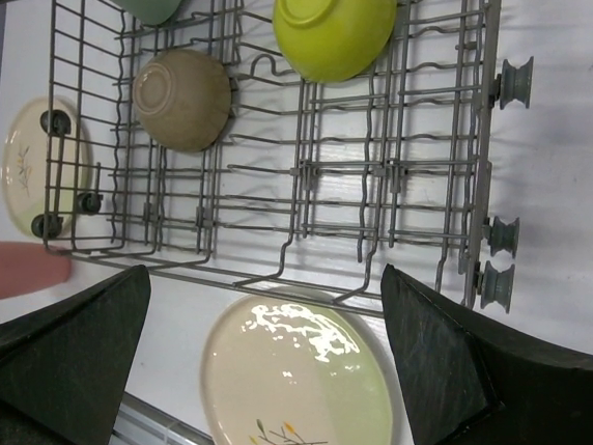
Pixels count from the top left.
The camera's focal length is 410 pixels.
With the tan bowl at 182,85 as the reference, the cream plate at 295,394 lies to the right in the picture.
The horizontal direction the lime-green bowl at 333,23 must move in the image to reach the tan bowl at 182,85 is left.
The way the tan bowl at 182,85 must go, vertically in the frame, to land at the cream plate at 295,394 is down.
